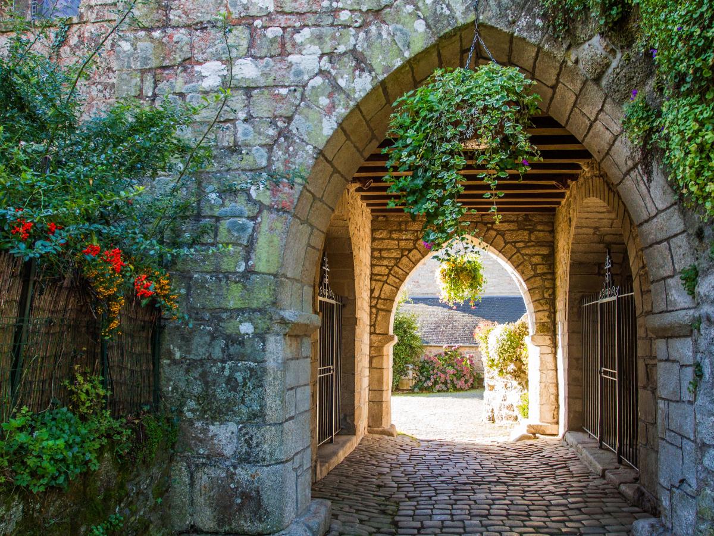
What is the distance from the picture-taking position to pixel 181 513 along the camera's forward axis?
3242mm

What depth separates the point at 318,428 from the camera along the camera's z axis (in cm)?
601

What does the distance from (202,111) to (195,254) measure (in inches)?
32.7

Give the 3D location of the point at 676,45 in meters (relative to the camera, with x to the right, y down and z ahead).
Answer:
(1.38, -0.96, 2.62)

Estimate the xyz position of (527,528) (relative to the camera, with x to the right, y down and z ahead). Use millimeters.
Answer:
(1169, 1785, 4141)

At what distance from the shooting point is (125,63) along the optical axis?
3604mm

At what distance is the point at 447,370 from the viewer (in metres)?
18.6

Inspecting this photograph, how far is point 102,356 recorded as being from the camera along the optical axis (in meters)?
2.87

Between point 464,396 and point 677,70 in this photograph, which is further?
point 464,396

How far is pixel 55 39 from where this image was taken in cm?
368

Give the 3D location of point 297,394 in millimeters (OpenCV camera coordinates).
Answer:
(-354, 749, 3580)

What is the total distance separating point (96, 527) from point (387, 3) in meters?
3.00

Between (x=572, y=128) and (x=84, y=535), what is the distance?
327 cm

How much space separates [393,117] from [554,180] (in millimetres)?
3888

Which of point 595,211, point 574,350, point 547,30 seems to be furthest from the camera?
point 574,350

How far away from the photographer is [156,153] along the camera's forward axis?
3.09 m

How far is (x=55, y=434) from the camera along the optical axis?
7.82 feet

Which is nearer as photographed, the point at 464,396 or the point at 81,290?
the point at 81,290

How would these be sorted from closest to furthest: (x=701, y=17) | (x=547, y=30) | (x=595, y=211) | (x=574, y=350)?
(x=701, y=17) < (x=547, y=30) < (x=595, y=211) < (x=574, y=350)

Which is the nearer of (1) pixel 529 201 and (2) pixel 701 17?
(2) pixel 701 17

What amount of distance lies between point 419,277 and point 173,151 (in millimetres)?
23476

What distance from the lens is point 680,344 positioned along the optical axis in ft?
9.89

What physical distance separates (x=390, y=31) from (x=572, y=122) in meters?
1.19
